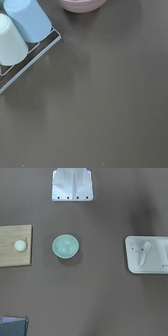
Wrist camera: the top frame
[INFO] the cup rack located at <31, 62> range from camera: 0.436 metres.
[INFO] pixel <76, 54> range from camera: 0.442 metres.
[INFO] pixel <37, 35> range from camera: 0.349 metres.
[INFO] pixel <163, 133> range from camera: 0.385 metres.
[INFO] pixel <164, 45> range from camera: 0.434 metres.
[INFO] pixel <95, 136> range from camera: 0.392 metres.
